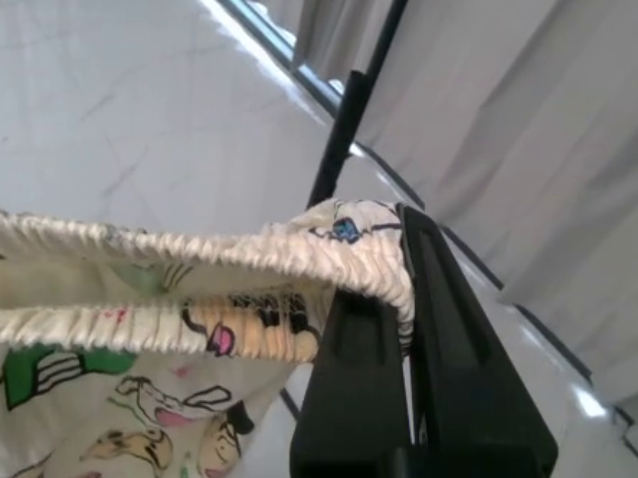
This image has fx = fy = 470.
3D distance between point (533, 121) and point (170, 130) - 1.2 metres
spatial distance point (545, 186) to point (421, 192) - 0.5 metres
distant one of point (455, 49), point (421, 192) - point (421, 192)
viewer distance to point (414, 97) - 1.7 metres
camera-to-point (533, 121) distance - 1.4 metres
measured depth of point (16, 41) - 1.8 metres
